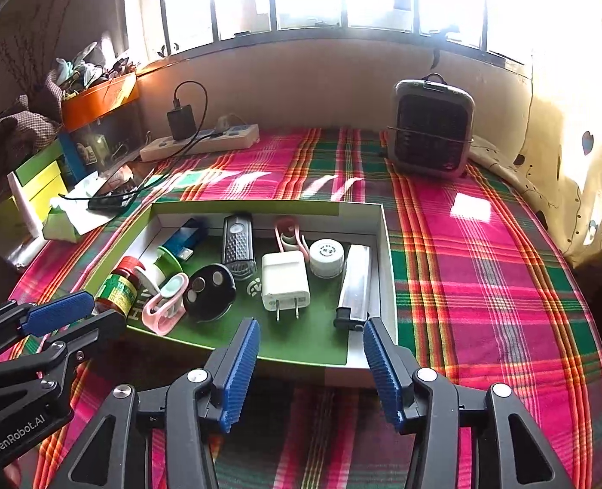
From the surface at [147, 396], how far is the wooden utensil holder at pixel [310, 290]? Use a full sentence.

There isn't a wooden utensil holder in this view.

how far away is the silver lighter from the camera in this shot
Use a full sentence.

Measured from the camera, the silver lighter is 0.188 meters away.

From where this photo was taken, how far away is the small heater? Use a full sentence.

Judging by eye, the small heater is 0.290 meters from the camera.

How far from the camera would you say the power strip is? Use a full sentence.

The camera is separated from the power strip by 0.443 meters.

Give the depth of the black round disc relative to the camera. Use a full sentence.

The z-distance from the camera to the black round disc is 0.182 meters.

